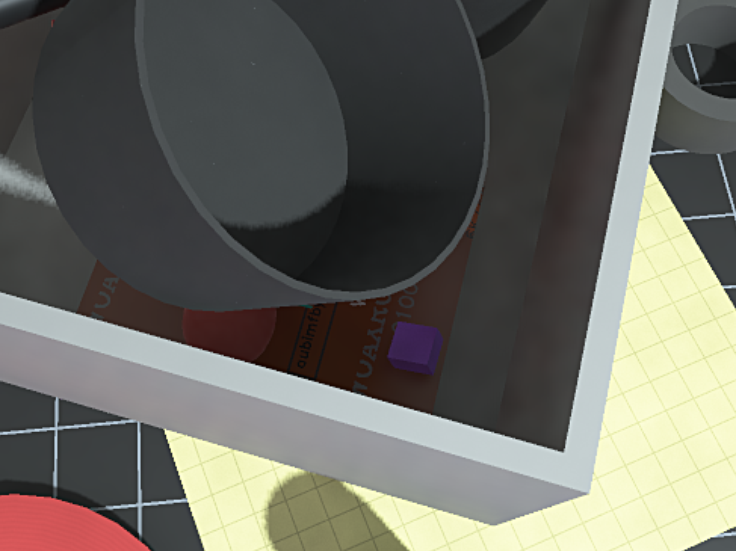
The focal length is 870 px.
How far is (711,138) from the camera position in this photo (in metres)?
0.609

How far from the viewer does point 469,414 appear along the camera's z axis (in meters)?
0.561

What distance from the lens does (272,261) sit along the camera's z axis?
411 millimetres

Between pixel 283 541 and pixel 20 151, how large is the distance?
32.6 cm

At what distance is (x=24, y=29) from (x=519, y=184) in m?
0.358

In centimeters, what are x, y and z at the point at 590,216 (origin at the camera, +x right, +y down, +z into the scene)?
(10.6, -2.8, 41.8)

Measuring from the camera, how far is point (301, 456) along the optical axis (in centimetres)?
48.4

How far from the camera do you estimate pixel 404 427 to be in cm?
34.0

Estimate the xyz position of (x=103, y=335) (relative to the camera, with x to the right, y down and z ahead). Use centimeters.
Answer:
(-10.6, 2.4, 34.8)

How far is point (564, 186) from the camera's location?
53.6 cm

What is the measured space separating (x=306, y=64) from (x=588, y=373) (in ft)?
0.678

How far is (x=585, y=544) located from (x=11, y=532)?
0.345m

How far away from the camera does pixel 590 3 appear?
26.12 inches

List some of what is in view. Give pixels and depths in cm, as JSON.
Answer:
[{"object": "block", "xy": [416, 347], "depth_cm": 54.1}, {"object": "pot", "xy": [269, 89], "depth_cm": 42.0}]

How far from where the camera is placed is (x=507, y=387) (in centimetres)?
55.5
